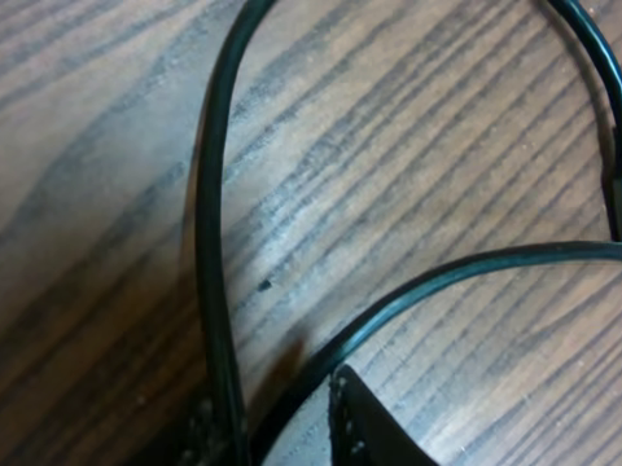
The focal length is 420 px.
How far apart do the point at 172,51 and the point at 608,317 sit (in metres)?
0.145

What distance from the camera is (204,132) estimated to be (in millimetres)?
95

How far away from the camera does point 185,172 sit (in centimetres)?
9.4

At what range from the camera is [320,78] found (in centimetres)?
10.4

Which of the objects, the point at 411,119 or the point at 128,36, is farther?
the point at 411,119

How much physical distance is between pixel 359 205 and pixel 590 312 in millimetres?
82

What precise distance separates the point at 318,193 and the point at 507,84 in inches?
2.57

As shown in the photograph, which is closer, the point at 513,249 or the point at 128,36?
the point at 128,36

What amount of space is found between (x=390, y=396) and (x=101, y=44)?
109 millimetres

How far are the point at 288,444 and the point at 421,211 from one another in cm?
6.8

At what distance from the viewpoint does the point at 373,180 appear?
10.9 cm

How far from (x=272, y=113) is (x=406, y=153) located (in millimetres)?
37

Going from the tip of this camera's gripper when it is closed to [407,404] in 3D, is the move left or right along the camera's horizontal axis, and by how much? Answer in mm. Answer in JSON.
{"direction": "right", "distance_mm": 31}

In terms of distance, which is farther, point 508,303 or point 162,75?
point 508,303

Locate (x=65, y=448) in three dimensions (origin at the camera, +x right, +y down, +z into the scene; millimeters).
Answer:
(-52, 46, 86)

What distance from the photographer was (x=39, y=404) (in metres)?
0.085

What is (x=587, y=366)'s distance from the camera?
130mm

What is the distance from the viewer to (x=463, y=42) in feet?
0.385

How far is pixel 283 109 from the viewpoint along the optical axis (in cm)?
10.2

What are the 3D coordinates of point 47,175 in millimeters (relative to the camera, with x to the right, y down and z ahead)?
(-56, -12, 86)

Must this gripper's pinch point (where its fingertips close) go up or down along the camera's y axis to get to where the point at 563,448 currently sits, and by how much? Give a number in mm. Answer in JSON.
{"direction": "down", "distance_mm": 30}

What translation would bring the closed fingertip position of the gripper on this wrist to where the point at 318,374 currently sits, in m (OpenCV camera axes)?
(0.007, 0.001, 0.008)

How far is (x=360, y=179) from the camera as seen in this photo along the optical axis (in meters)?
0.108

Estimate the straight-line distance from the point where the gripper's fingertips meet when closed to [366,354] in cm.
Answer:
2.4

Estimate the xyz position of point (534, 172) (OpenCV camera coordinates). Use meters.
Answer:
(0.064, -0.017, 0.124)
